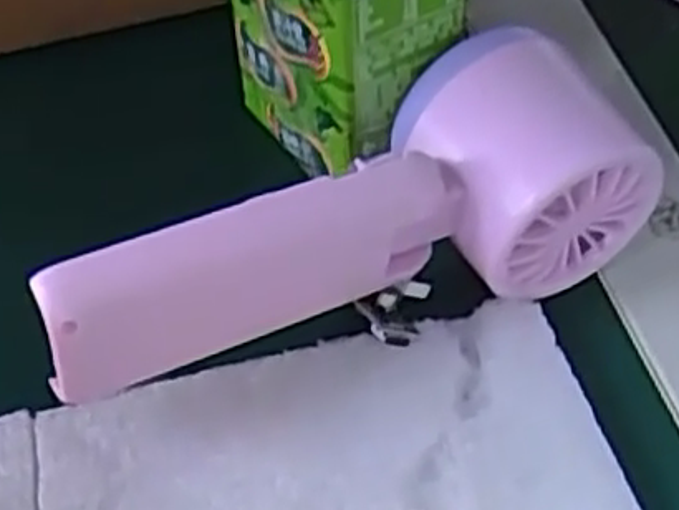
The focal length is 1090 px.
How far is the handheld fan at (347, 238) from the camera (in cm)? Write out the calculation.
Edges: (60, 402), (610, 103)
Actual size: about 16.5 cm
Size in the image = sqrt((610 - 60)^2 + (402 - 103)^2) = 626 px
Depth = focal length * actual size / size in the image = 1090 * 16.5 / 626 = 28.7 cm
